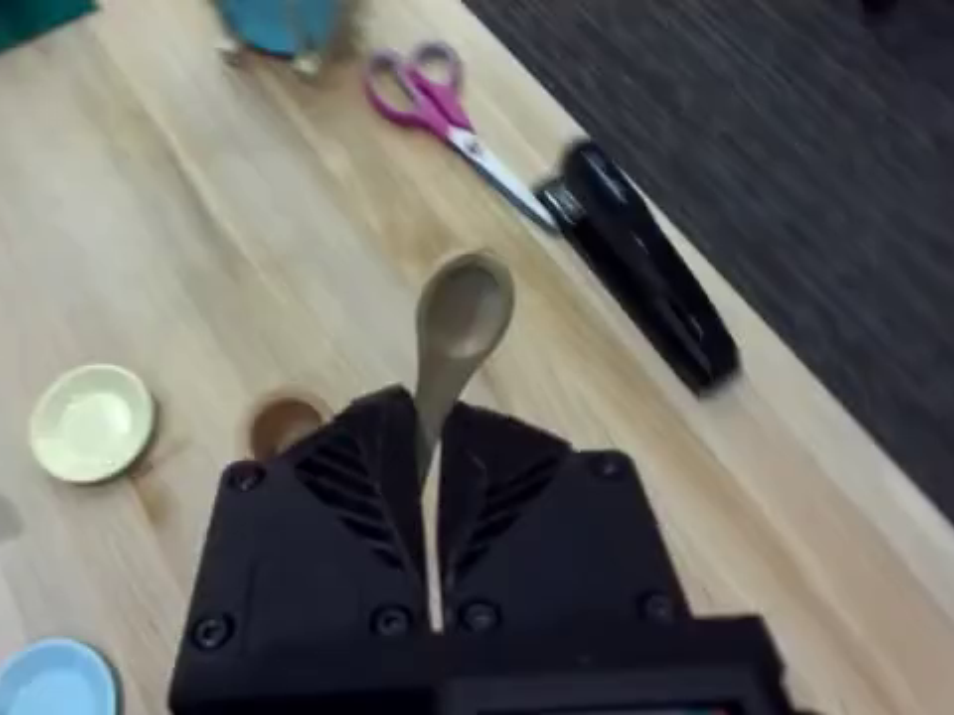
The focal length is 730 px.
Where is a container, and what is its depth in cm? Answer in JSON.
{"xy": [283, 422], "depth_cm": 43.6}
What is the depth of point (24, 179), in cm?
56.1
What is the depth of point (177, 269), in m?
0.524
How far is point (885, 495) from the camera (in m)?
0.440
